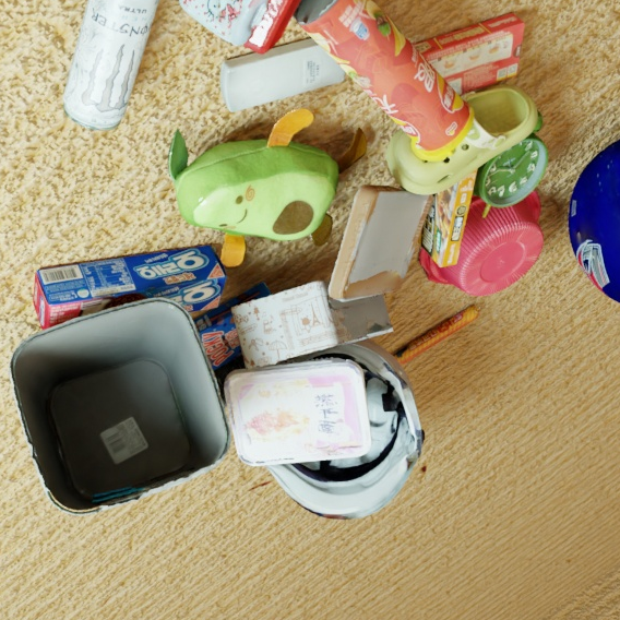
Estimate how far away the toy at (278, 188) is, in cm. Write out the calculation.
Opposite edges: (169, 154), (364, 154)
True size ≈ 21.1 cm
Size in pixels = 364 - 169 = 195 px
Focal length ≈ 1000 px
Depth = focal length · true size / size in pixels = 1000 · 21.1 / 195 = 108.2 cm
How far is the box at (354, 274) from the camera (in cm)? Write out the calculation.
Opposite edges: (249, 368), (429, 197)
True size ≈ 29.1 cm
Size in pixels = √((429 - 249)² + (368 - 197)²) = 248 px
Depth = focal length · true size / size in pixels = 1000 · 29.1 / 248 = 117.3 cm
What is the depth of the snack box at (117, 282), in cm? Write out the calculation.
Opposite edges: (33, 299), (224, 276)
True size ≈ 21.5 cm
Size in pixels = √((224 - 33)² + (299 - 276)²) = 192 px
Depth = focal length · true size / size in pixels = 1000 · 21.5 / 192 = 112.0 cm
